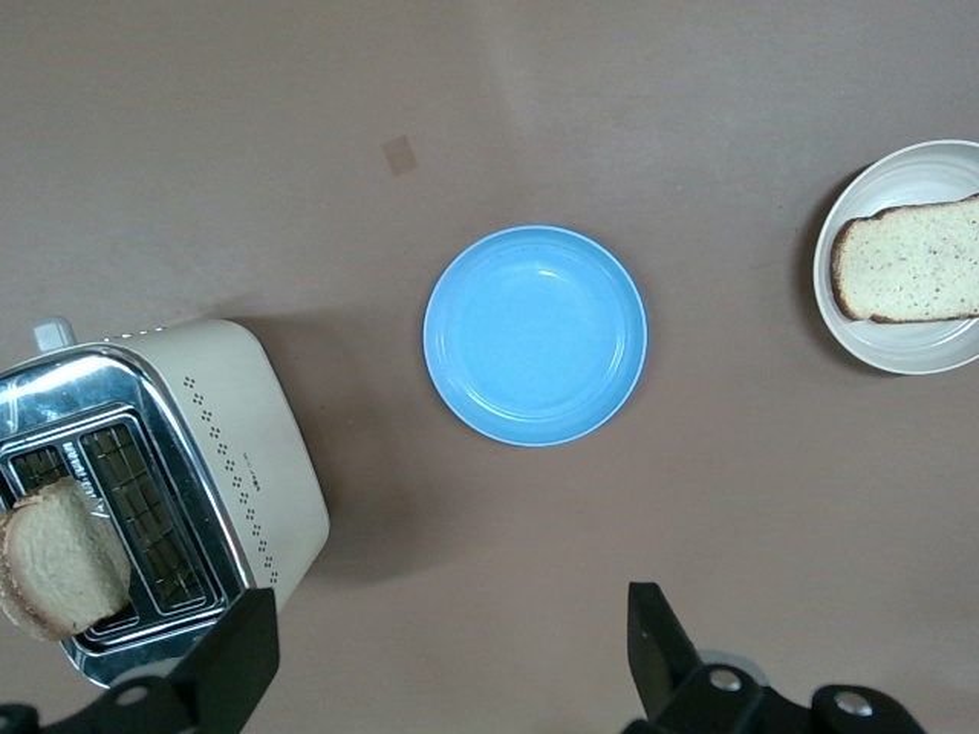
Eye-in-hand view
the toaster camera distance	389 millimetres
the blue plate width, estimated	199 millimetres
